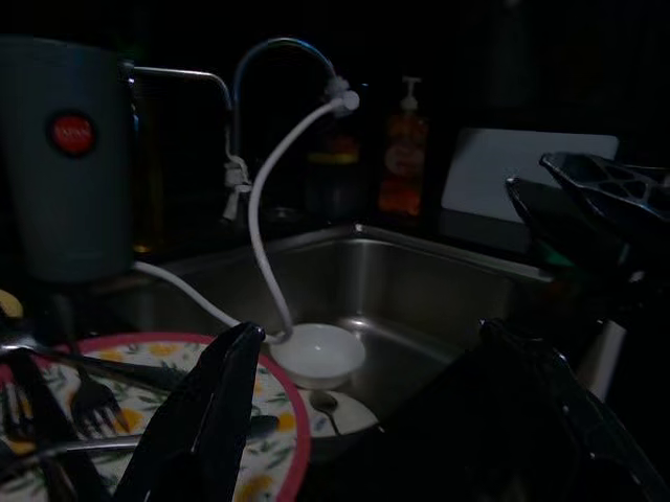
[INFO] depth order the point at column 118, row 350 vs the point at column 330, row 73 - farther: The point at column 330, row 73.
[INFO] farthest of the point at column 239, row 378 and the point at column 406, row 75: The point at column 406, row 75.
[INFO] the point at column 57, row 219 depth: 40.5 centimetres.
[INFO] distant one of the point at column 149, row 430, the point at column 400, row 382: The point at column 400, row 382.
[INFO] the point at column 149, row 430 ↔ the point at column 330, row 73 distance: 62.4 centimetres.
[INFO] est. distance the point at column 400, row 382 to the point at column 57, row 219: 50.2 centimetres.
